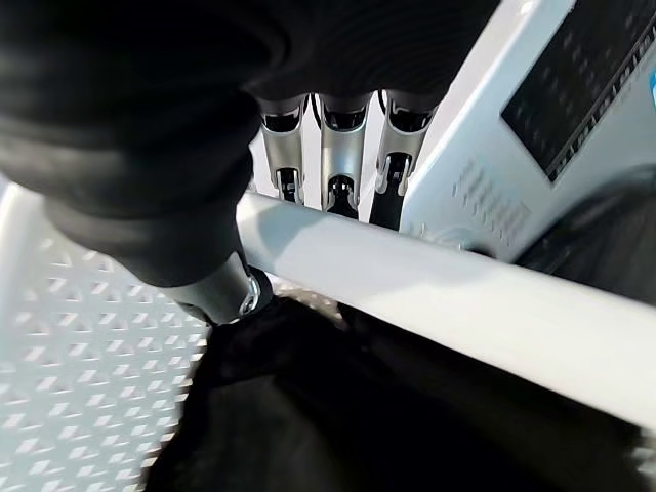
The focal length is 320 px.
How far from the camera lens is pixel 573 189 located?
28.1 centimetres

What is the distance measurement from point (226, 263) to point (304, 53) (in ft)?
0.163

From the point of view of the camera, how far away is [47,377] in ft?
0.502

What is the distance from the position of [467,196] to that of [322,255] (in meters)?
0.173

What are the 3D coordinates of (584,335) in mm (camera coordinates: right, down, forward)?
(69, 19, 81)

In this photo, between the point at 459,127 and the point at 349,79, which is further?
the point at 459,127

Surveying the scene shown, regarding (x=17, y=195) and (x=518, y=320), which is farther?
(x=17, y=195)

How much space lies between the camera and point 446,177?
0.715ft

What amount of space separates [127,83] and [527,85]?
250 mm

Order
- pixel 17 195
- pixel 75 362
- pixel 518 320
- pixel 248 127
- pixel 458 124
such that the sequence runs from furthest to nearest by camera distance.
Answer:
pixel 458 124
pixel 75 362
pixel 17 195
pixel 518 320
pixel 248 127

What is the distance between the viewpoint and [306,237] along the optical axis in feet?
0.361

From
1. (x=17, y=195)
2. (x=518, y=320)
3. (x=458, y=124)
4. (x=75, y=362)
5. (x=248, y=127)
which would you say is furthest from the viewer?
(x=458, y=124)

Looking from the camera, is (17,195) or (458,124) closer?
(17,195)

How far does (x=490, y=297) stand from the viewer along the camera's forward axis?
89mm

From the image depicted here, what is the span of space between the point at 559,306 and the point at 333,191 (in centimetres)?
9.3

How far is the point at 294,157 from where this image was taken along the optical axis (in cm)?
14.2

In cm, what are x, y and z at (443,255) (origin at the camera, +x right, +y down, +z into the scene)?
(4.0, -0.1, 10.0)

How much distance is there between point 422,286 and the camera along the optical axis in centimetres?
9.3

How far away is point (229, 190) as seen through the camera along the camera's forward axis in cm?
6.3

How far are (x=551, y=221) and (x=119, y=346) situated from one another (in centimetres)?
35.0

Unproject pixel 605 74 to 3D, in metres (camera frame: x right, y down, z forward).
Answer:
(0.212, -0.135, 0.229)

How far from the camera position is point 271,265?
11.6cm
